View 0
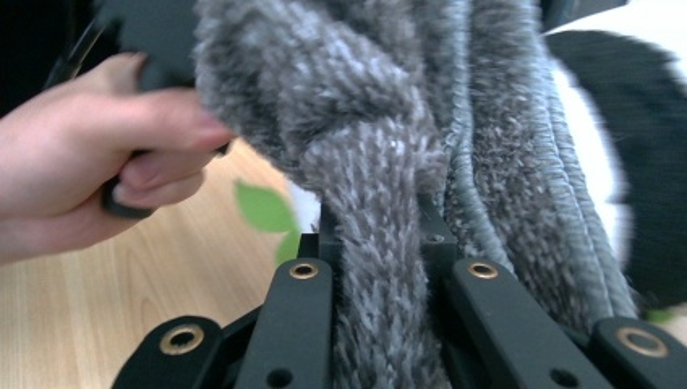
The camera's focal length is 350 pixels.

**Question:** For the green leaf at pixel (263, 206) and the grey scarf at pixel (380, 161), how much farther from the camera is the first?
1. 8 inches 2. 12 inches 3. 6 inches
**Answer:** 1.

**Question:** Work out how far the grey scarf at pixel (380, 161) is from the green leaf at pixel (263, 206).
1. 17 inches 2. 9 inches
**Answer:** 2.

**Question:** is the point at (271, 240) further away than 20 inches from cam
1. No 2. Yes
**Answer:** 1.

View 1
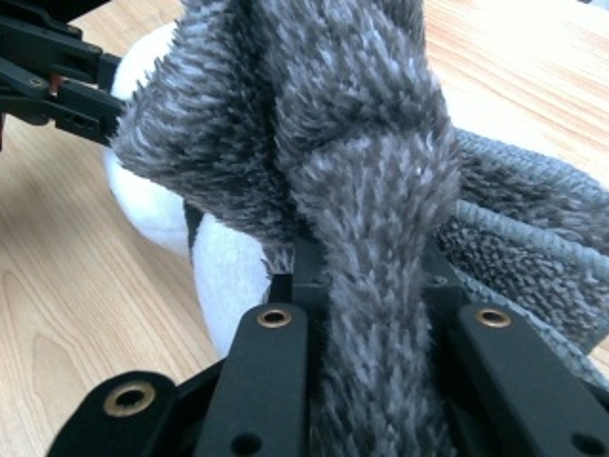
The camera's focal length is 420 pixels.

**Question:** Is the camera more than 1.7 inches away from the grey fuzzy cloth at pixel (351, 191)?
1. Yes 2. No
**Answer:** 1.

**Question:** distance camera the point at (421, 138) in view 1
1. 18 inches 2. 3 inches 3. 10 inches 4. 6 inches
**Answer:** 2.

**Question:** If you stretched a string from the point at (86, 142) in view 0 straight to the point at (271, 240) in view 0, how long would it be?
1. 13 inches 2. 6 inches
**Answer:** 2.

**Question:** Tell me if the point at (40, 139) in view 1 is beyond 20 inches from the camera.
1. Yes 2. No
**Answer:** 2.

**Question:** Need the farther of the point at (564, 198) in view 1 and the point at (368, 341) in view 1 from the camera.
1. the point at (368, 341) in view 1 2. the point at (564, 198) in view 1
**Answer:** 2.

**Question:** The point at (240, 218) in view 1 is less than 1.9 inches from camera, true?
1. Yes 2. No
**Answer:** 2.

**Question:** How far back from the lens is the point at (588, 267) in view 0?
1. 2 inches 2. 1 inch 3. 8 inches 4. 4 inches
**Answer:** 4.

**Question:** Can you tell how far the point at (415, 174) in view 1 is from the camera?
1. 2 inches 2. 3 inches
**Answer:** 2.

